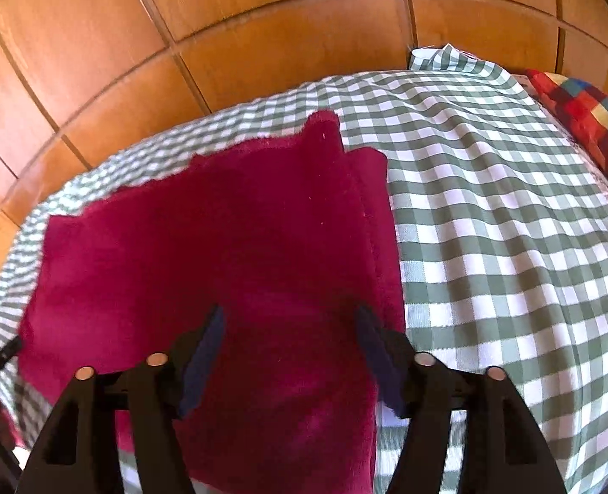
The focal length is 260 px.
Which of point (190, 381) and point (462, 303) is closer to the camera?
point (190, 381)

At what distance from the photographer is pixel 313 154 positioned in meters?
0.182

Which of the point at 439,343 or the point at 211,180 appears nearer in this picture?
the point at 439,343

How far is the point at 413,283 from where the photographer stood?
0.154 meters

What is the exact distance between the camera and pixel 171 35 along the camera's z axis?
29.4 centimetres

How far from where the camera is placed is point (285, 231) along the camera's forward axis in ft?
0.540

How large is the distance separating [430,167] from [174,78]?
45.5 centimetres

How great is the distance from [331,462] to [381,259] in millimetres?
107

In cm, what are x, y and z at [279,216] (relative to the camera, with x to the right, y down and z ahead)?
(-1.6, -2.0, 17.1)

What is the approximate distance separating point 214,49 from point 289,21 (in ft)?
0.440

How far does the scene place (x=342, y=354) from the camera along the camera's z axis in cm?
11.4

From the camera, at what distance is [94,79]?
12.70 inches

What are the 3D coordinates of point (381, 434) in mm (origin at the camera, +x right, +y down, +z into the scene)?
(41, 96, 105)

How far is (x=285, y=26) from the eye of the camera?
1.009 ft

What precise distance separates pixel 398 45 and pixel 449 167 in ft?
0.994

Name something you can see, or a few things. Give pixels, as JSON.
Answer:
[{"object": "multicoloured checked pillow", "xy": [590, 120]}]

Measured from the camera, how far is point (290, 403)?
105 millimetres

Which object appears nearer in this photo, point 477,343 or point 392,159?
point 477,343
